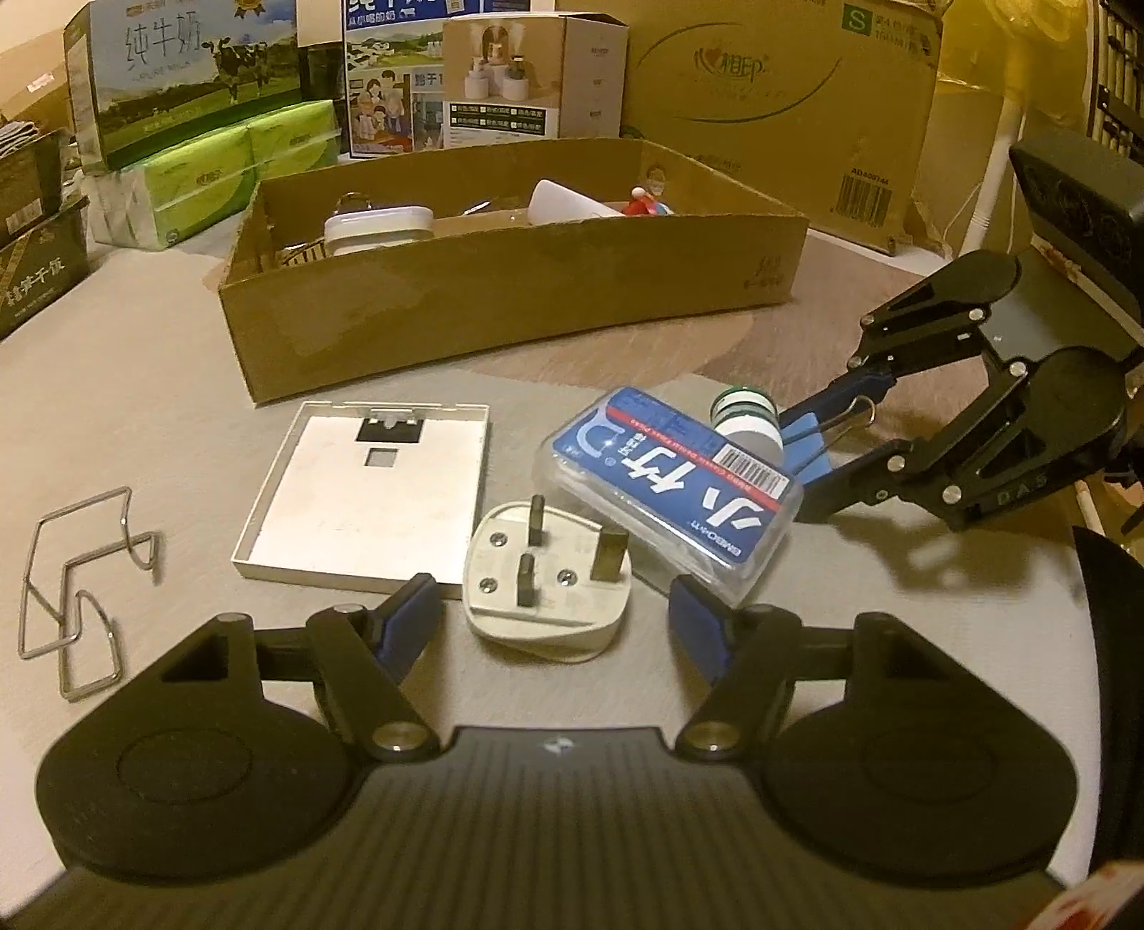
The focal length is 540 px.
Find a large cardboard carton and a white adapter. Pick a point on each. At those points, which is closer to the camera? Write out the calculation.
Large cardboard carton: pixel (800, 98), depth ≈ 39.1 cm
White adapter: pixel (545, 589), depth ≈ 15.1 cm
Comparison: 15.1 < 39.1
Closer: white adapter
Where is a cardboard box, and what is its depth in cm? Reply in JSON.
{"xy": [494, 282], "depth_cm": 23.8}
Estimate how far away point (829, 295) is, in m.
0.35
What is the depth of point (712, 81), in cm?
41.9
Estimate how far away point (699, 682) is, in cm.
15.0
